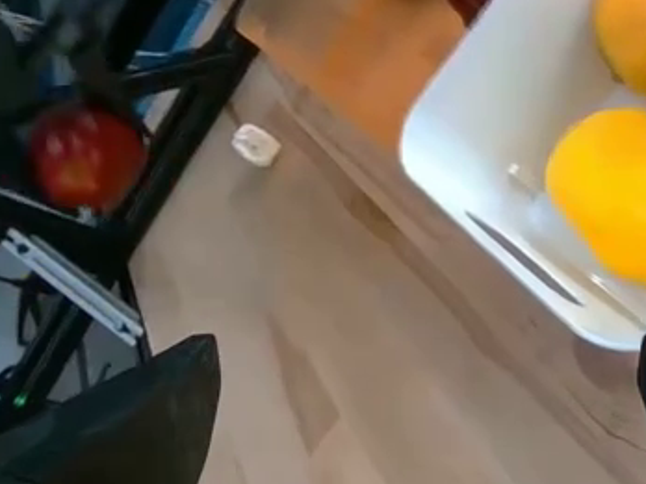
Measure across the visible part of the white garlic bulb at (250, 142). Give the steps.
Physical span ~ 3.6 cm
Edge pixels: (232, 133), (275, 155)
Span in pixels = sqrt((275 - 232)**2 + (155 - 133)**2) = 48 px
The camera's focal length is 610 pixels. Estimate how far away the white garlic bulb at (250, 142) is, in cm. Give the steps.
Distance = focal length * physical span / span in pixels = 610 * 3.6 / 48 = 45.8 cm
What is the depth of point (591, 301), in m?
0.199
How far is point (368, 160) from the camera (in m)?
0.383
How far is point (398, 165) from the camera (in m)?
0.360
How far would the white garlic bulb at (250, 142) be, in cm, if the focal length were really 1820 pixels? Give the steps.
Distance = focal length * physical span / span in pixels = 1820 * 3.6 / 48 = 136.5 cm
